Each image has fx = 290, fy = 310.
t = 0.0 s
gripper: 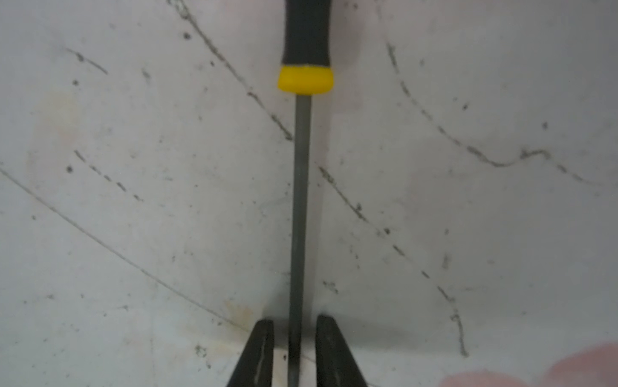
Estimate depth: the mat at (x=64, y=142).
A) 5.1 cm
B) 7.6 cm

B

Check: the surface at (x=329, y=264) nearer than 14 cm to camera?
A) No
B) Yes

B

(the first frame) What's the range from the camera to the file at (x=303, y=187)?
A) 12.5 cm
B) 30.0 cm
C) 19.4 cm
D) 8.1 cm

D

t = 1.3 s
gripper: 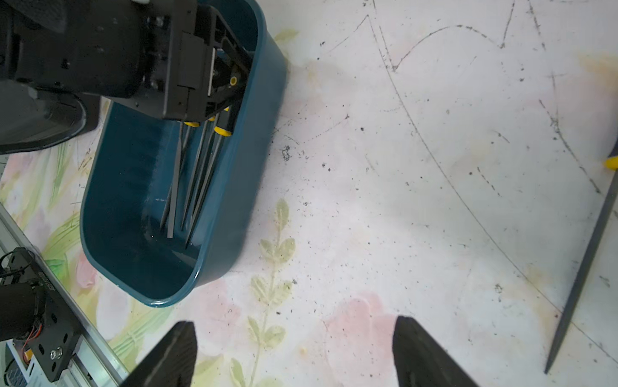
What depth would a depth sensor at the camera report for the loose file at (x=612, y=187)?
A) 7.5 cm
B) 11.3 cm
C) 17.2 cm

C

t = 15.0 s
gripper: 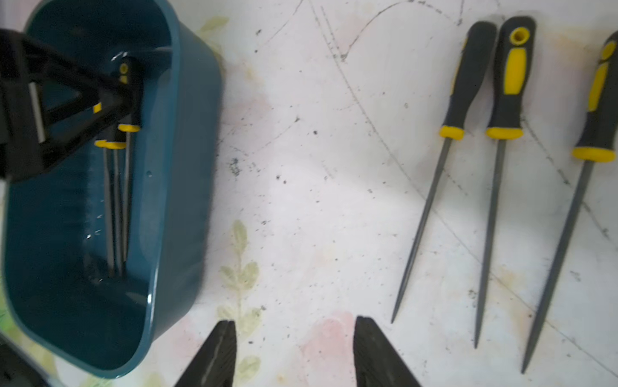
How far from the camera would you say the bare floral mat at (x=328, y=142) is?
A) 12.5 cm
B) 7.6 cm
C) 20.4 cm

C

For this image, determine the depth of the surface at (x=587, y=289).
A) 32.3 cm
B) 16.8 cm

B

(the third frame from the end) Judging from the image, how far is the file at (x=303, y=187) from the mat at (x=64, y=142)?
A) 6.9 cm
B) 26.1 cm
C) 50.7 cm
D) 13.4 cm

A

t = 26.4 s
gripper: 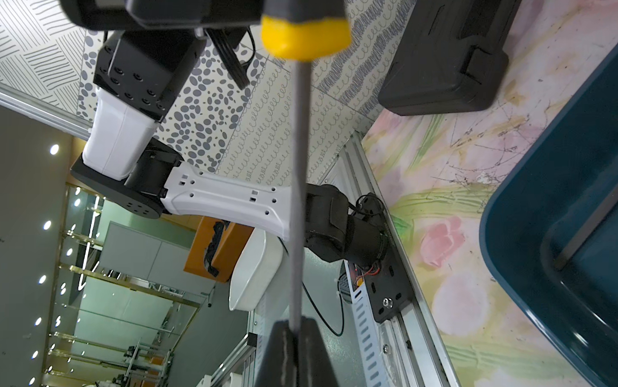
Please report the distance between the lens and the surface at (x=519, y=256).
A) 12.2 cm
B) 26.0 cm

B

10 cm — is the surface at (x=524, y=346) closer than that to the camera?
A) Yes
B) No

B

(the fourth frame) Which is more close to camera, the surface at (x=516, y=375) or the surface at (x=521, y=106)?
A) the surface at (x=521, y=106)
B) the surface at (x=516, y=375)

B

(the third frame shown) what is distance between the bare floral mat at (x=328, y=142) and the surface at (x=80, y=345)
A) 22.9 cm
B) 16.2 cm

A

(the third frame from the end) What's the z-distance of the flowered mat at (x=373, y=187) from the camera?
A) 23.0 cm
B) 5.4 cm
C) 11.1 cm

A

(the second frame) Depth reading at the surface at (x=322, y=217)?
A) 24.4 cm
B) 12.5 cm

A

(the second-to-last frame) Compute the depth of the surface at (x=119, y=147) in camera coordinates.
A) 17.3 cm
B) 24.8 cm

B

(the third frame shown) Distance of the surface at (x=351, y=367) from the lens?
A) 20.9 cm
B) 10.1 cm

A

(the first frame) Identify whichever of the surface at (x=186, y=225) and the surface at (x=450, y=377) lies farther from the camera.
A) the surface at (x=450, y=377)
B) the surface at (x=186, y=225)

A

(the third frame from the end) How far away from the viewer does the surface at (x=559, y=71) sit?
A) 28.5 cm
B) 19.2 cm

B

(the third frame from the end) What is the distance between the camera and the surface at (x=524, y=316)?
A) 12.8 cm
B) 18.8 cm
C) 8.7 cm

B

